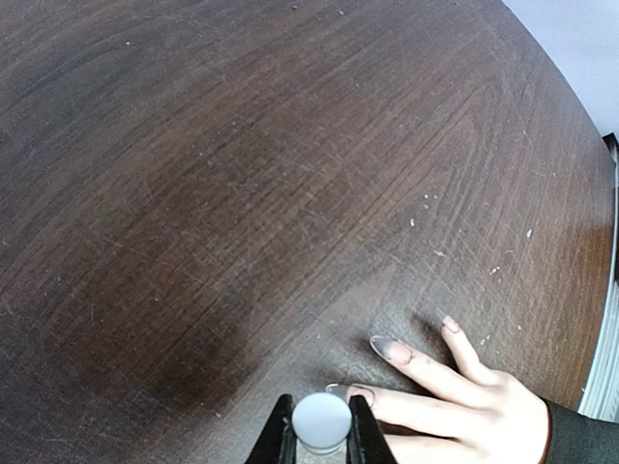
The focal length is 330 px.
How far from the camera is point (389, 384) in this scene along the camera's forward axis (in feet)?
0.505

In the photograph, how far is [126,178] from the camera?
0.126 m

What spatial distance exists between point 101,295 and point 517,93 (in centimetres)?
38.3

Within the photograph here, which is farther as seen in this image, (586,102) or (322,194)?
(586,102)

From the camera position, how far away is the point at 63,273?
4.27 inches

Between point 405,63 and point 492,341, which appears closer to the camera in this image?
point 492,341

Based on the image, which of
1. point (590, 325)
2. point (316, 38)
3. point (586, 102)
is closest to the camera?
point (316, 38)

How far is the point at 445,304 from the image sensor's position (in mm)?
176

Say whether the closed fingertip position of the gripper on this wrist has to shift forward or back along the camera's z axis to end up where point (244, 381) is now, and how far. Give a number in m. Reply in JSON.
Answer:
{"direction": "forward", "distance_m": 0.036}

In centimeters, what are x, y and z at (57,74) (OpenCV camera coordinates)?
(-13.8, -8.9, 11.9)

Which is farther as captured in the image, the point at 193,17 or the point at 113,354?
the point at 193,17

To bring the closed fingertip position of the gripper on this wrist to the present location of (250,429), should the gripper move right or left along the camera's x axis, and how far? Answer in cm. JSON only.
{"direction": "left", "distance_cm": 3.1}

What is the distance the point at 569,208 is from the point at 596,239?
7.7cm

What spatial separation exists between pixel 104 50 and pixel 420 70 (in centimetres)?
21.2

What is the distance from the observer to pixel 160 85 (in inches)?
5.50

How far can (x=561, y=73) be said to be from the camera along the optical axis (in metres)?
0.367

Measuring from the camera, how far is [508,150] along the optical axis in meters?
0.236

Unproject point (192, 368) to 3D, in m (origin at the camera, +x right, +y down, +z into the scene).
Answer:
(-0.052, 0.053, 0.122)

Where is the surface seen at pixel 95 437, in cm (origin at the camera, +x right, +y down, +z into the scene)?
(-9.4, 8.3, 9.8)

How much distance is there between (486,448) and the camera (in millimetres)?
134

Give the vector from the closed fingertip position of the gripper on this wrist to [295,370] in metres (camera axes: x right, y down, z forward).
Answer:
(-0.011, 0.005, 0.045)

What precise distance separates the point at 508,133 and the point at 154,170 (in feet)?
0.894

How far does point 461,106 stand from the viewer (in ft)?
0.732

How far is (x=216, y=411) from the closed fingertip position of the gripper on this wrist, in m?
0.056

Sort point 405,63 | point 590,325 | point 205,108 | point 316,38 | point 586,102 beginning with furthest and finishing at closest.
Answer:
point 586,102 → point 590,325 → point 405,63 → point 316,38 → point 205,108

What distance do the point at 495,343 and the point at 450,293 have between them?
0.055 m

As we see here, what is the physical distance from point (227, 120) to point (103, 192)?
69mm
